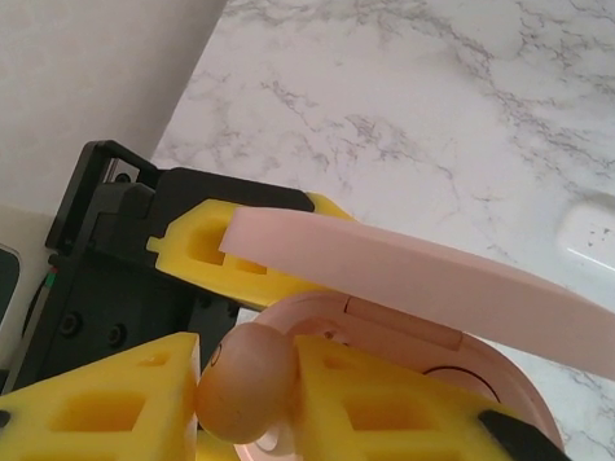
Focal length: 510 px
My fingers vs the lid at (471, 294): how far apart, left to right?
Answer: Around 0.029 m right.
